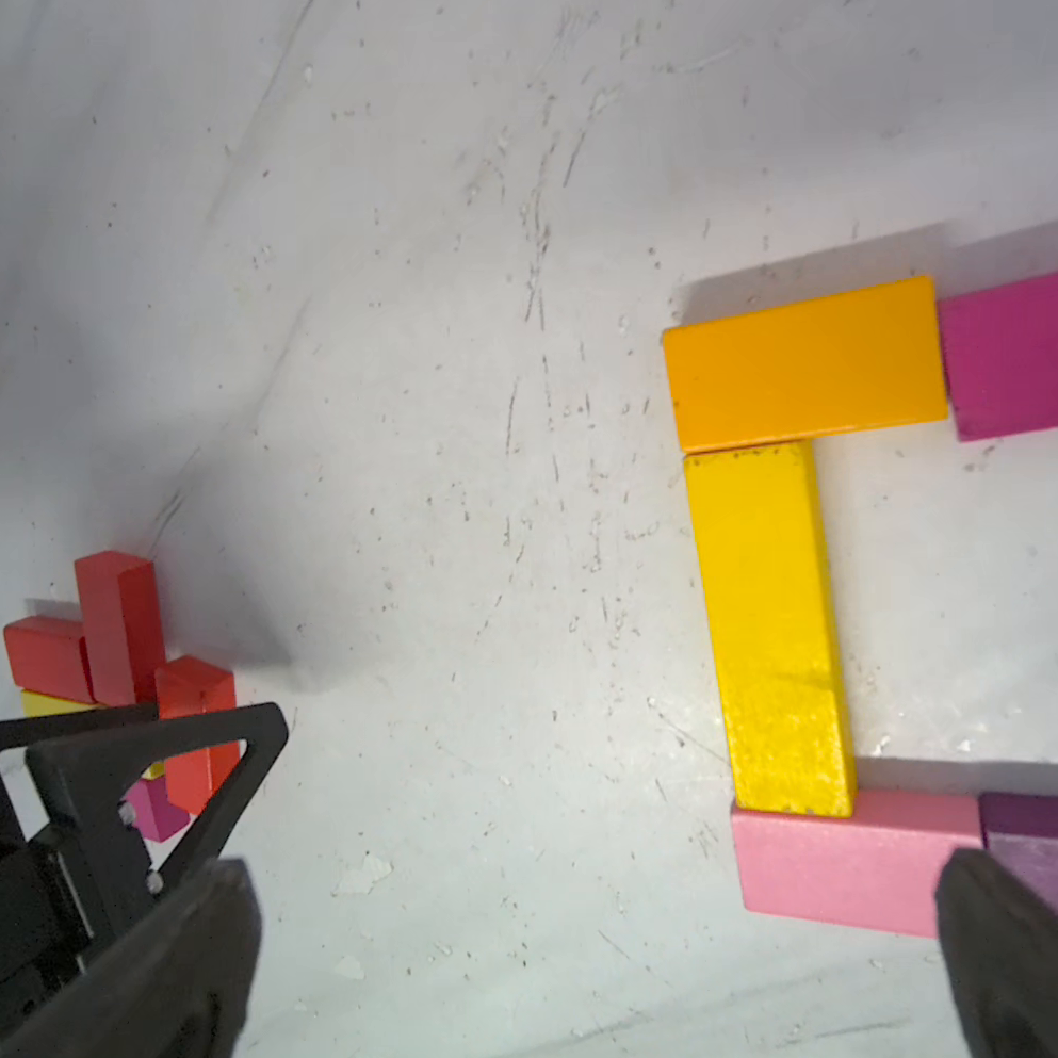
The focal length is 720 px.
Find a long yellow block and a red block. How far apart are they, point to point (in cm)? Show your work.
Long yellow block: at (755, 515), depth ≈ 17.4 cm
Red block: at (116, 582), depth ≈ 29.0 cm
Difference in the image plane ≈ 23.4 cm
Depth difference = 29.0 − 17.4 = 11.6 cm
Straight-line distance = √(difference in the image plane² + depth difference²) = √(23.4² + 11.6²) = 26.1 cm
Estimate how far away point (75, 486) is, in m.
0.313
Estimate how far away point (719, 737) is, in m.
0.207
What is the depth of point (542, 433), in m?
0.211
